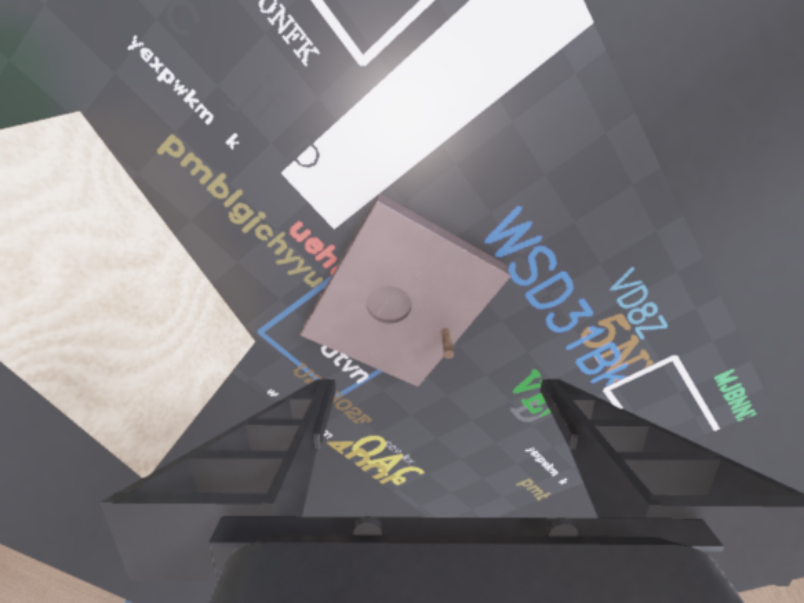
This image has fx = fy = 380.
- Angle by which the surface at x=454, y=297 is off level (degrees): 0
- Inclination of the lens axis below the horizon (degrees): 56
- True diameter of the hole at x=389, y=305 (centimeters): 2.7
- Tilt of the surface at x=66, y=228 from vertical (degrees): 15
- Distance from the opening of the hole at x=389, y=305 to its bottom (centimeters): 0.4
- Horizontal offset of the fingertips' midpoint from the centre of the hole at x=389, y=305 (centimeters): 3.9
